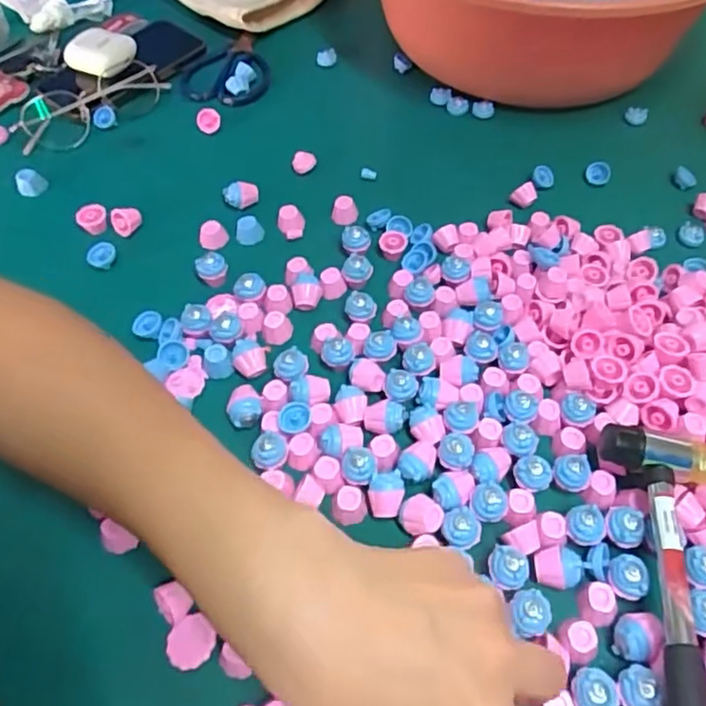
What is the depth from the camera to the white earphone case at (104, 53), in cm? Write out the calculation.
Edges: (62, 53), (136, 53)
Actual size across the line of sight ≈ 6.7 cm
Size in pixels = 136 - 62 = 74 px
Focal length ≈ 620 px
Distance = focal length * actual size / size in pixels = 620 * 6.7 / 74 = 56.1 cm
